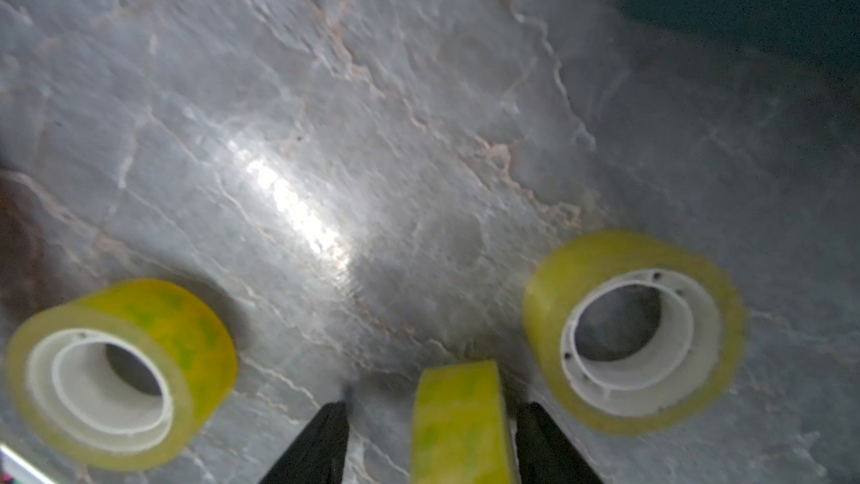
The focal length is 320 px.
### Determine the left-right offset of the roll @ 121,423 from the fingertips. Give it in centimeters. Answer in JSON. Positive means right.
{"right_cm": -8.5}

